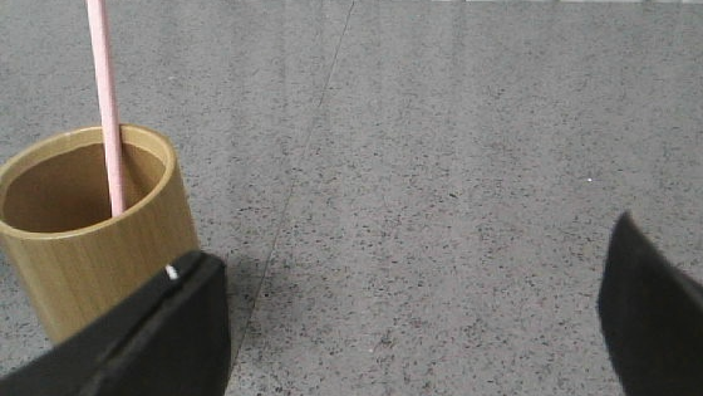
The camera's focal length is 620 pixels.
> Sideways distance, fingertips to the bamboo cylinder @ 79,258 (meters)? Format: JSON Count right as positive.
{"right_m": -0.138}
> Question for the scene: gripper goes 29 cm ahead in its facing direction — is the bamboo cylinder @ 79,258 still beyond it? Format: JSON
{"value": false}
